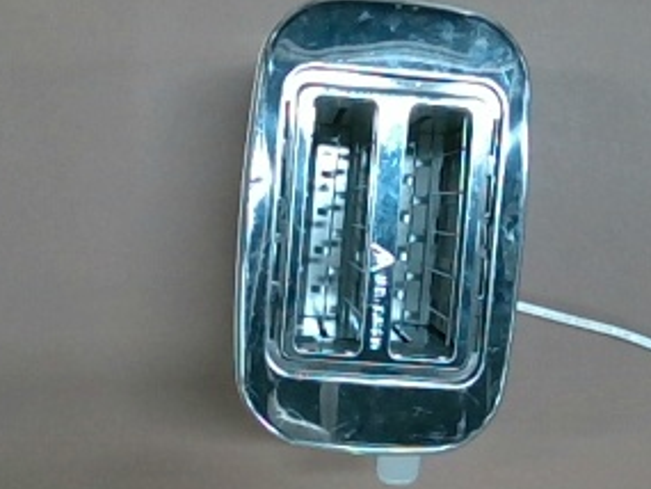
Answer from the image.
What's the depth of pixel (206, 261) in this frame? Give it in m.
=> 0.656
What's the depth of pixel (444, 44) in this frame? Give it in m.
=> 0.475
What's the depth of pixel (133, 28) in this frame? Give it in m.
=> 0.648
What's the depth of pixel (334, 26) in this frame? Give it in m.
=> 0.473
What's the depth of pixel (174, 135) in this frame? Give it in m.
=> 0.652
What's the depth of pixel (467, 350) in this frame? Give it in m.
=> 0.491
